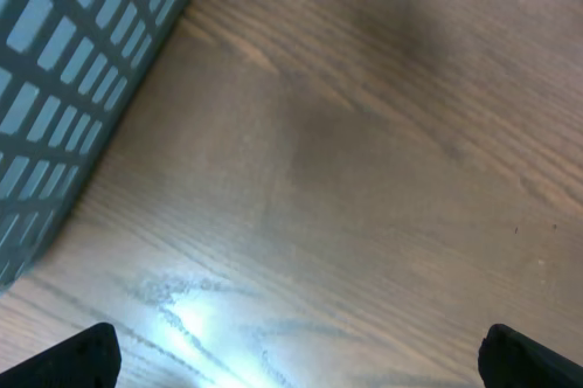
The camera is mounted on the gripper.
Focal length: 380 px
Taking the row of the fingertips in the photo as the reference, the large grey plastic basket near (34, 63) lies above it.
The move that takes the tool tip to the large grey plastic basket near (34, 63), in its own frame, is 123 mm left, 57 mm up and 118 mm forward.
